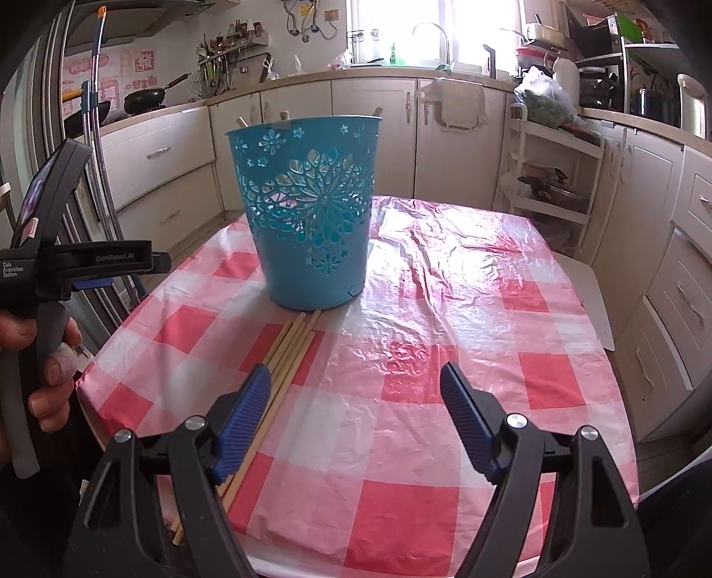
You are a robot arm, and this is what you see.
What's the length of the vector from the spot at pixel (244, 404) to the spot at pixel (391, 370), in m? 0.119 m
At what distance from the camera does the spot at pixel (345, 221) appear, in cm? 19.0 cm
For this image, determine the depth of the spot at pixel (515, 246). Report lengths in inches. 12.5 in
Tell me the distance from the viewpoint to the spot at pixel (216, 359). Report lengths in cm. 19.0 cm
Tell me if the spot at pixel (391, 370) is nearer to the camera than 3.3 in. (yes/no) no
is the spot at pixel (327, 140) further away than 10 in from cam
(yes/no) no
